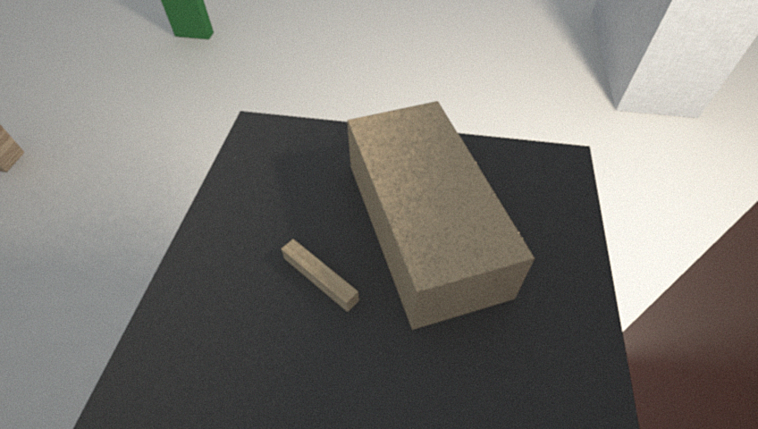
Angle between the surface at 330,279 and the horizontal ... 0 deg
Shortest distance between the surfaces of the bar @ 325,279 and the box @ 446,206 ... 1.8 in
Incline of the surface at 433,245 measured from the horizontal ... 0 deg
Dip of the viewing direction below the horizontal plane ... 52 deg
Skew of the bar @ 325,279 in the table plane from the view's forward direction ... 48 deg
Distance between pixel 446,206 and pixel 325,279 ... 6.1 in
